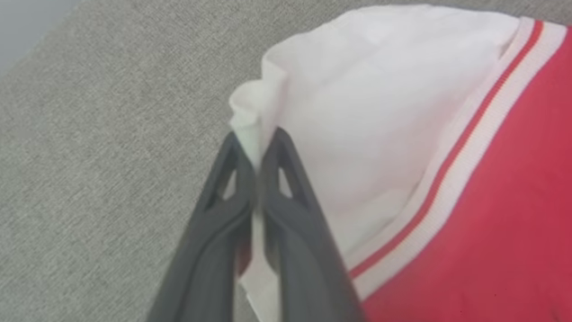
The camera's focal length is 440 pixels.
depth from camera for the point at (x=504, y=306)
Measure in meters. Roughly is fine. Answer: About 0.17 meters
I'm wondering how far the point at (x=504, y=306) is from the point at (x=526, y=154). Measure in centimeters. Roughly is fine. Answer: About 6 centimeters
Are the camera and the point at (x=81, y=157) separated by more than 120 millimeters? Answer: Yes
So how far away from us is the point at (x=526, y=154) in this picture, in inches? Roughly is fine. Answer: About 7 inches
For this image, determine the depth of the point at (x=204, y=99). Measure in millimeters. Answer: About 207 millimeters
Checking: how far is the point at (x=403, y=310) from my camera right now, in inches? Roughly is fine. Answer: About 7 inches
